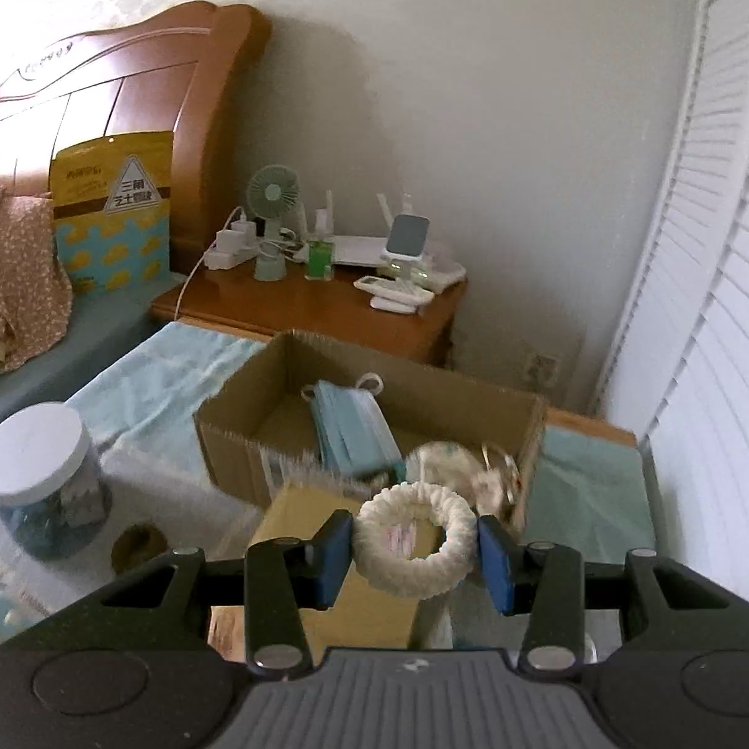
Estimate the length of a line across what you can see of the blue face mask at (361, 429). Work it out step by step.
True size ≈ 5.4 cm
Endpoints: (318, 439), (386, 424)
Size in the image = √((386 - 318)² + (439 - 424)²) = 70 px
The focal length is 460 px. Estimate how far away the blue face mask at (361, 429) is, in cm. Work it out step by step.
Distance from the camera = focal length · true size / size in the image = 460 · 5.4 / 70 = 35.5 cm
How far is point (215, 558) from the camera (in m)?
0.280
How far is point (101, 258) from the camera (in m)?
0.702
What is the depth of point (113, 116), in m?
0.759
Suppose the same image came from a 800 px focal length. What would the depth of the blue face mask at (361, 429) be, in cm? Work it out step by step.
Distance from the camera = focal length · true size / size in the image = 800 · 5.4 / 70 = 61.7 cm
